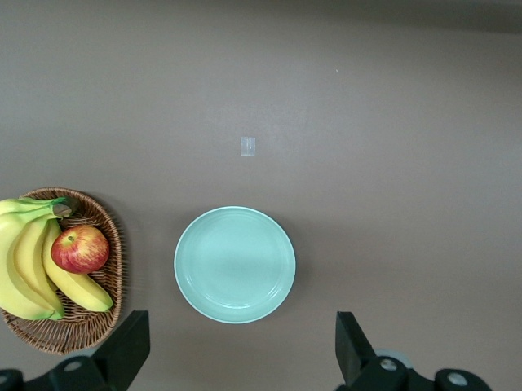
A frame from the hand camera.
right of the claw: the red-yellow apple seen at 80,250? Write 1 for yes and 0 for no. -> 0
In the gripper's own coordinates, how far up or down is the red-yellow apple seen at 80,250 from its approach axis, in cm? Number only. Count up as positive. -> -4.0
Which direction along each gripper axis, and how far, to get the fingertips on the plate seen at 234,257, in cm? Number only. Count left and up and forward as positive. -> [3.9, -6.7, 36.2]
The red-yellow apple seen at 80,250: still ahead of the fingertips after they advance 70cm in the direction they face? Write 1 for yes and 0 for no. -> 0
